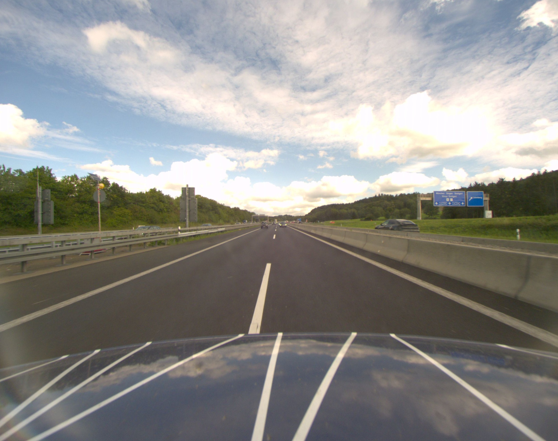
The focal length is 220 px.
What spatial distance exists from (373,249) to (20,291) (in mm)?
11846

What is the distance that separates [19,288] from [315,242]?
46.5 feet

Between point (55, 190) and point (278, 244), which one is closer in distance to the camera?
point (278, 244)

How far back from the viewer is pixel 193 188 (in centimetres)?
2400

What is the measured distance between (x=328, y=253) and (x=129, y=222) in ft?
196

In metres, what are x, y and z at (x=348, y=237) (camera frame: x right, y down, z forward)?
(4.38, 1.08, 13.60)

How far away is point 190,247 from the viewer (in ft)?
50.3

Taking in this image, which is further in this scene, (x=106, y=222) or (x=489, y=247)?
(x=106, y=222)

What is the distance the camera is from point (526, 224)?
21.3 metres

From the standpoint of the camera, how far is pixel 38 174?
133 ft

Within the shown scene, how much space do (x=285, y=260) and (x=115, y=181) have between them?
5930 centimetres

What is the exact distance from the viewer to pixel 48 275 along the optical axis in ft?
25.7

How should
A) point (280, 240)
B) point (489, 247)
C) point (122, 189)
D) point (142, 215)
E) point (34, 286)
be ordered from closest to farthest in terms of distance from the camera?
point (34, 286), point (489, 247), point (280, 240), point (122, 189), point (142, 215)

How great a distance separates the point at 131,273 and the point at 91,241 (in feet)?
14.3

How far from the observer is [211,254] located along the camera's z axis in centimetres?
1153

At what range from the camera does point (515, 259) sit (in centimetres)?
537

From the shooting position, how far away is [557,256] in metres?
5.32

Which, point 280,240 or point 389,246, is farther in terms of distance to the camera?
point 280,240

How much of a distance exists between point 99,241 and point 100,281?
7.67 m

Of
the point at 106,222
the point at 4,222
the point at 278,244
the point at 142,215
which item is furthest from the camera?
the point at 142,215

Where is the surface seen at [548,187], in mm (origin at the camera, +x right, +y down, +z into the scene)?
(88762, -10644, 71421)

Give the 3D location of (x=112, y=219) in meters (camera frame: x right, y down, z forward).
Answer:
(-37.81, -0.22, 50.02)

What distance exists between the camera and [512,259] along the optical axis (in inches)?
210
